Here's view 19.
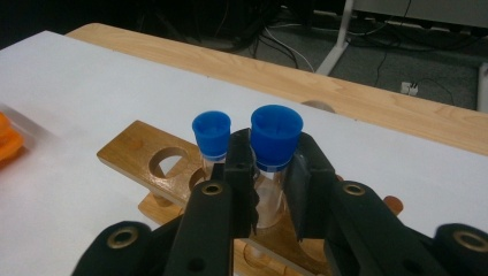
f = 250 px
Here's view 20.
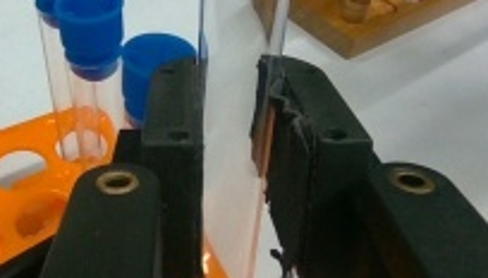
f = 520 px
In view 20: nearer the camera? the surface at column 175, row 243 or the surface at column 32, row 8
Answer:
the surface at column 175, row 243
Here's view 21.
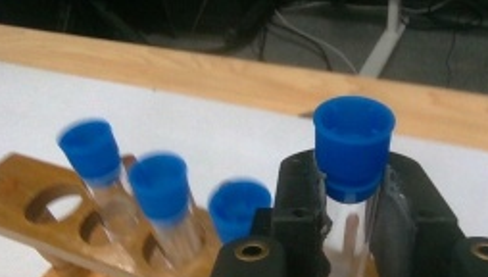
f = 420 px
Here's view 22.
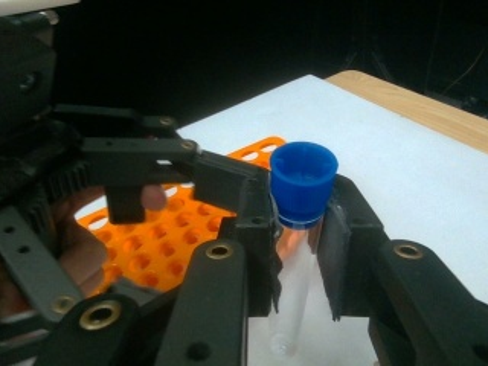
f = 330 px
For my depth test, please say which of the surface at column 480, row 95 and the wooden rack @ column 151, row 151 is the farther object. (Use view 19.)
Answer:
the surface at column 480, row 95
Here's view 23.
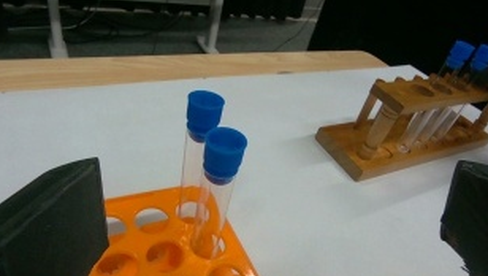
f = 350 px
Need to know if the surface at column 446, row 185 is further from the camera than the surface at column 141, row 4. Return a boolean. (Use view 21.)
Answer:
false
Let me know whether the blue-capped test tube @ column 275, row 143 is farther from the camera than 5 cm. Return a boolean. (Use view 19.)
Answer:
true
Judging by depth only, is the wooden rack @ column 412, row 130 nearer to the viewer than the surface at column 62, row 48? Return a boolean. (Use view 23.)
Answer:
true
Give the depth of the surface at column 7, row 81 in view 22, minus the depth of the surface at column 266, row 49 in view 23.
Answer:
-205.4 cm
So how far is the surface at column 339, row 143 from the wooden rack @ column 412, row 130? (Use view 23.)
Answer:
7.7 cm
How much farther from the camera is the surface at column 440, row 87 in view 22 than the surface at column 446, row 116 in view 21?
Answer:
103.7 cm
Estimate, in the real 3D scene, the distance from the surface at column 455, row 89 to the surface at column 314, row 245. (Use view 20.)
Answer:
25.5 cm
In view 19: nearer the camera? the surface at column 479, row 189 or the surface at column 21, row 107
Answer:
the surface at column 479, row 189
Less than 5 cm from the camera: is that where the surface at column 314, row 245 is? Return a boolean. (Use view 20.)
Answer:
false
